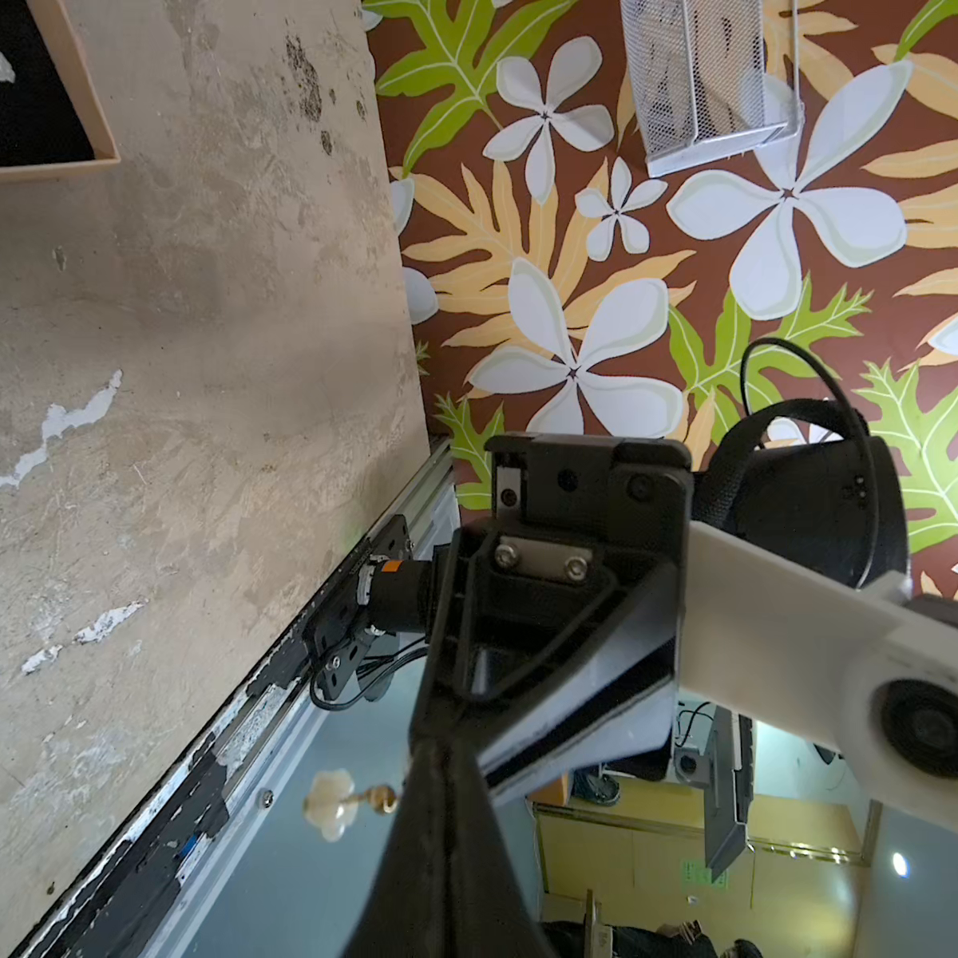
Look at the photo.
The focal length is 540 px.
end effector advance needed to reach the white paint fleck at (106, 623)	14.3 centimeters
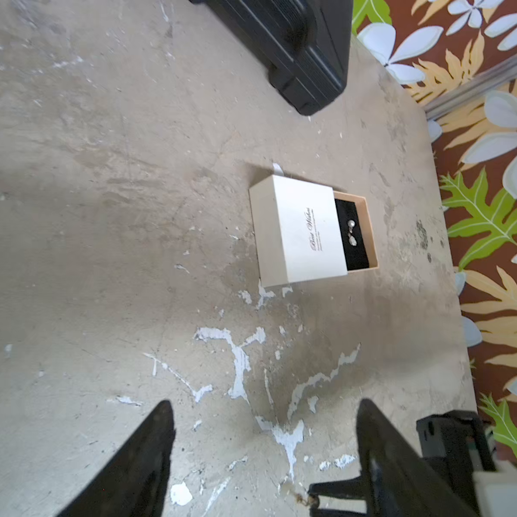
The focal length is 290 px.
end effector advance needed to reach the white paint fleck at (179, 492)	4.3 centimeters
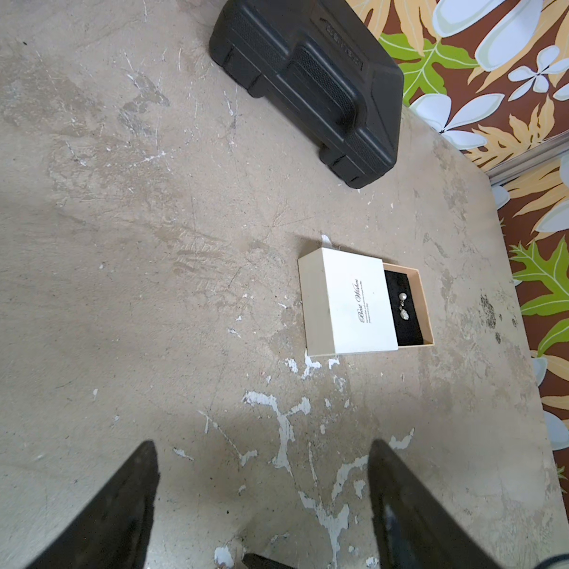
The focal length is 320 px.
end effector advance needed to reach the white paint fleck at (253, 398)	12.7 centimeters
